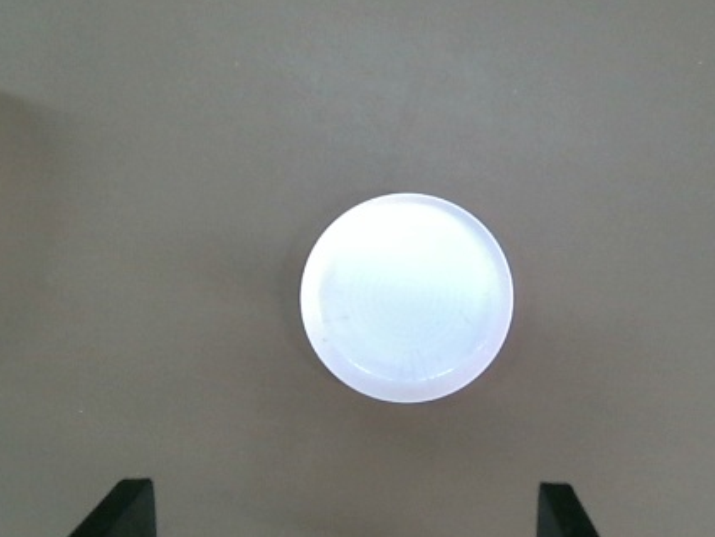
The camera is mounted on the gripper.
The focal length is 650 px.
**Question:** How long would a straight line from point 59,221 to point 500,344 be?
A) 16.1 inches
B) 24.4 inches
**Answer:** A

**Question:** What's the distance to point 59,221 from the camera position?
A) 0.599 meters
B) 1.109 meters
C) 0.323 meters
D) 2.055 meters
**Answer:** A

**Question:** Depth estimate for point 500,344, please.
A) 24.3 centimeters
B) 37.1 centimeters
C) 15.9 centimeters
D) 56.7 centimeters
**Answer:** D

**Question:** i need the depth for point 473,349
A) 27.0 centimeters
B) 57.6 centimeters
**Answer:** B

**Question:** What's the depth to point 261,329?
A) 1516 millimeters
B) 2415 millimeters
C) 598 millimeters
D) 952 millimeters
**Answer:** C

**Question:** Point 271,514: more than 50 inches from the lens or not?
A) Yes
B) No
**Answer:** B

